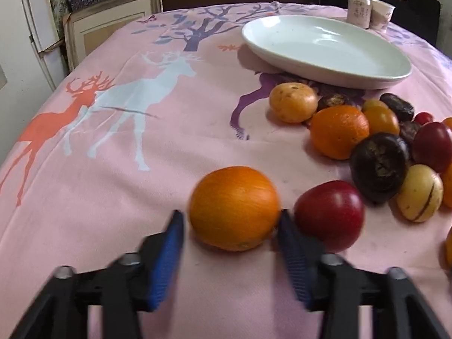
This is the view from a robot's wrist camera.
<question>A hand sweeping in sideways from the left side of the frame would come level with which one first, the red plum or the orange at (234,208)?</question>
<answer>the orange</answer>
<question>If I put my fingers on the right side of the orange at (234,208), from the camera's view, are they between the orange at (234,208) and the red plum?</question>
<answer>yes</answer>
